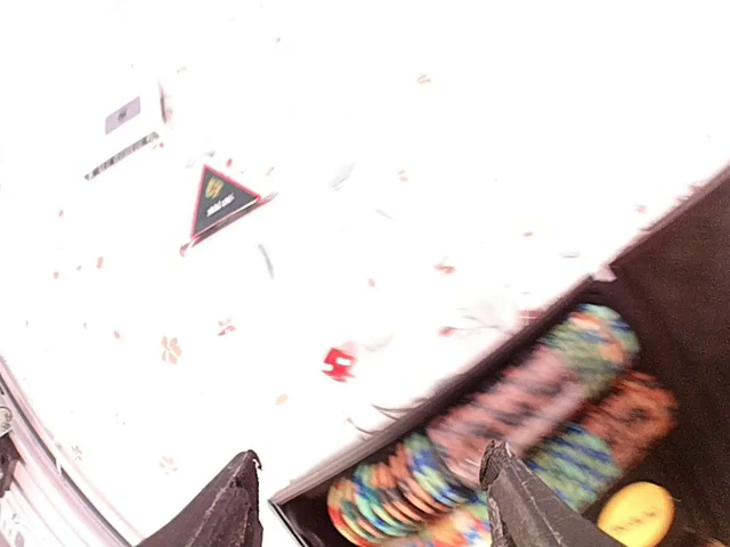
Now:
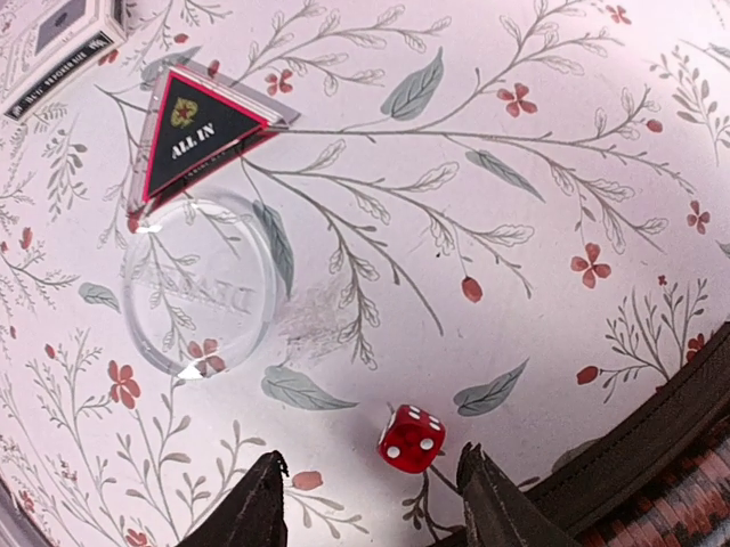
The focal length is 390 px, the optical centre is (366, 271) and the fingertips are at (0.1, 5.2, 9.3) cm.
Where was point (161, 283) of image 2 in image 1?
[200, 286]
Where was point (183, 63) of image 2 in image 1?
[209, 157]
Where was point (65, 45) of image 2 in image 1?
[129, 136]
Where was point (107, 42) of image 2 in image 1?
[156, 137]
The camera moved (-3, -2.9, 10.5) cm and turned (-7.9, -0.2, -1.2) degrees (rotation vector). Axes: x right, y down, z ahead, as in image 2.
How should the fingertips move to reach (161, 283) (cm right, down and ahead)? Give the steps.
Same point in image 1: (200, 286)
Lens distortion: significant, but it mostly cancels in the depth
Corrected for the turn = (200, 286) rotated by (7.9, 0.2, 1.2) degrees = (201, 229)
Parallax in y = 229 - 283 = -54 px
Pixels from centre = 229 - 271 = -42 px
Depth = (focal length · move down - pixels from centre · move ahead) / parallax = (390 · (-2.9) - (-42) · 10.5) / (-54) = (-1131 - (-441)) / (-54) = -690 / (-54) = 12.8 cm
Right of the camera ≈ -7.5 cm
Down from the camera ≈ 0.4 cm
Offset = (right, down, depth) - fingertips = (-7.5, 0.4, 12.8) - (0.1, 5.2, 9.3) = (-7.6, -4.8, 3.5) cm
If I closed now, would that point be between the fingertips? no
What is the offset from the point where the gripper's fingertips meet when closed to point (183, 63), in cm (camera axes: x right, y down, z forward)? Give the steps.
Same point in image 1: (209, 157)
Lens distortion: too large to triangulate
Estimated depth ≈ 13.9 cm
Right of the camera ≈ -7.9 cm
Down from the camera ≈ -9.0 cm
Offset = (right, down, depth) - fingertips = (-7.9, -9.0, 13.9) - (0.1, 5.2, 9.3) = (-8.0, -14.2, 4.6) cm
If I closed now, would that point be between the fingertips? no
